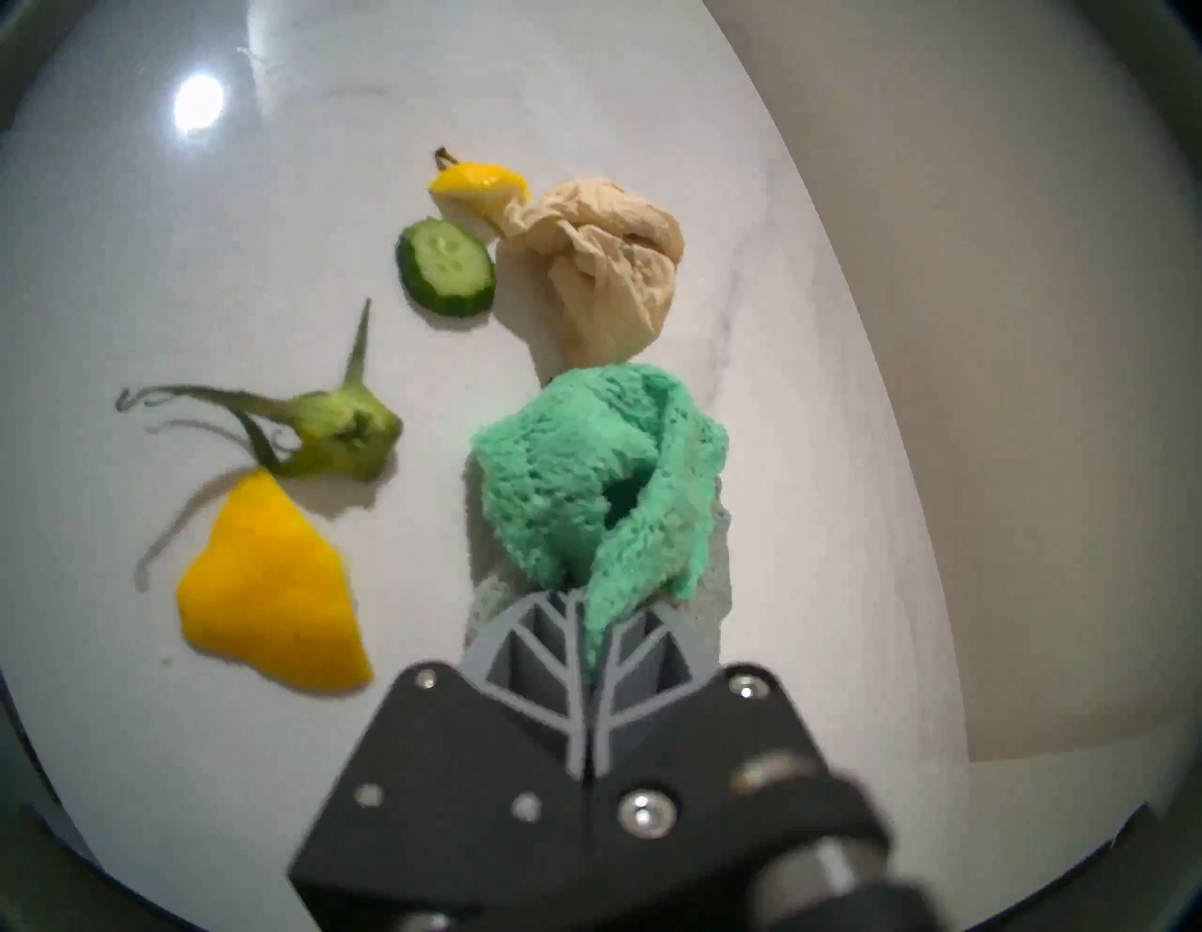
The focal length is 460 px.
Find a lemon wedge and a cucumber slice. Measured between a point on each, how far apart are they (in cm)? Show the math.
Lemon wedge: pixel (481, 184), depth ≈ 12.6 cm
Cucumber slice: pixel (446, 267), depth ≈ 11.3 cm
Difference across the image ≈ 3.1 cm
Depth difference = 12.6 - 11.3 = 1.3 cm
Total distance = √(difference across the image² + depth difference²) = √(3.1² + 1.3²) = 3.4 cm
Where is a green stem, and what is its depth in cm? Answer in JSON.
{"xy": [339, 434], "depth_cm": 8.1}
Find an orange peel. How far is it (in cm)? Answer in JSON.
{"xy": [273, 586], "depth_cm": 6.9}
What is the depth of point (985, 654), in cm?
80.4
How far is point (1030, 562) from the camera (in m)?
0.716
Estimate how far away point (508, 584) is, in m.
0.107
